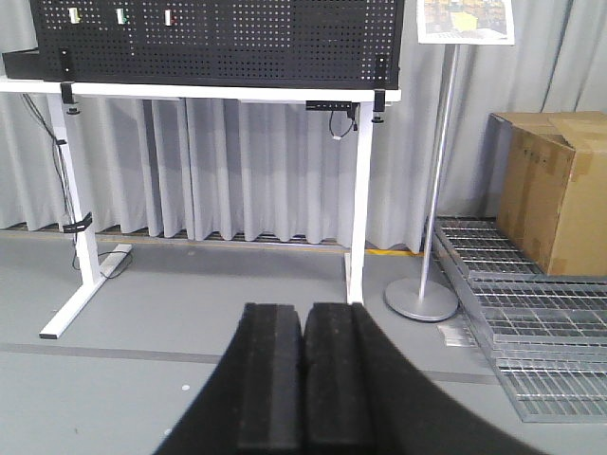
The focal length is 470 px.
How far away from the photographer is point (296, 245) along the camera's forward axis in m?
2.248

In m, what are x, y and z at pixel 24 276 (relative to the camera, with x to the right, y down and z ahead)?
(-1.156, 0.268, 1.964)

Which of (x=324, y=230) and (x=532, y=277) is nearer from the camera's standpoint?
(x=532, y=277)

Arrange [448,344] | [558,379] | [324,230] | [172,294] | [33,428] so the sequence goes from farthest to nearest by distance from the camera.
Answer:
[324,230], [172,294], [448,344], [558,379], [33,428]

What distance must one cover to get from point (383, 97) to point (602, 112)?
140.1cm

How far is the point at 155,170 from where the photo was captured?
216.1cm

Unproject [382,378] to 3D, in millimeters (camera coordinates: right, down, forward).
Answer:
(15, 31, 86)

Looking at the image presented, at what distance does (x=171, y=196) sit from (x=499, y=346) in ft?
4.981

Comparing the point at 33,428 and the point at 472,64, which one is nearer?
the point at 33,428

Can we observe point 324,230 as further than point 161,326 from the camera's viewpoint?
Yes

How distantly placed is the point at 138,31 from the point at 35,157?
1.253m

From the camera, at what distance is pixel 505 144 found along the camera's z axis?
7.172 feet

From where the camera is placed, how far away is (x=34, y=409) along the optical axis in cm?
130.3

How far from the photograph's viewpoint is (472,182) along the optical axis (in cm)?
226.9

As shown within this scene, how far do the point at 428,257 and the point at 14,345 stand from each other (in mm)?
1453

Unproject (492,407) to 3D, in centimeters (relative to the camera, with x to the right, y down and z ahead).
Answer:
(53.6, 54.9, 132.3)

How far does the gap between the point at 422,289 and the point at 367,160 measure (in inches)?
22.11

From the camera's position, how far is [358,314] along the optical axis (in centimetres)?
11.2

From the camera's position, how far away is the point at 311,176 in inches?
84.05

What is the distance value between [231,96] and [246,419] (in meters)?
1.304

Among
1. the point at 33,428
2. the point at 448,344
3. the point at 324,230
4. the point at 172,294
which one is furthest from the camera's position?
the point at 324,230

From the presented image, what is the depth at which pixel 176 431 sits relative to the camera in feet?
0.246

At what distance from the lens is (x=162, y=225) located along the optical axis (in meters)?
2.272
